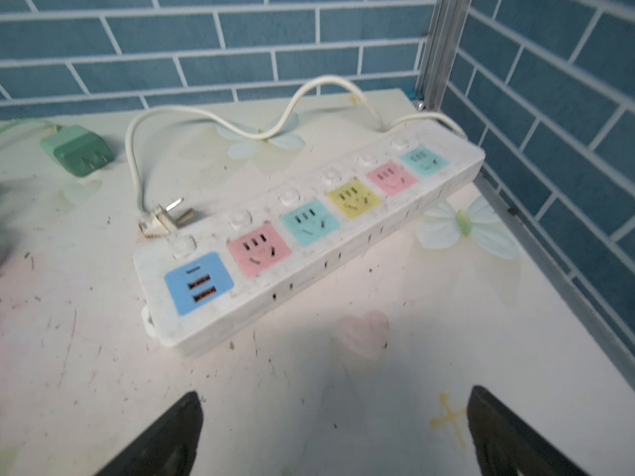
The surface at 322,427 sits 150 millimeters from the camera.
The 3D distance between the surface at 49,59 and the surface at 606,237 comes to 619 millimeters.
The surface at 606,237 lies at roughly 214 millimeters from the camera.
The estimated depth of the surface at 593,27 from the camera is 210 millimeters.
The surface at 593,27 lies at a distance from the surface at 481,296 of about 221 millimeters.
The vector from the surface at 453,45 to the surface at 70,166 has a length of 478 millimeters.
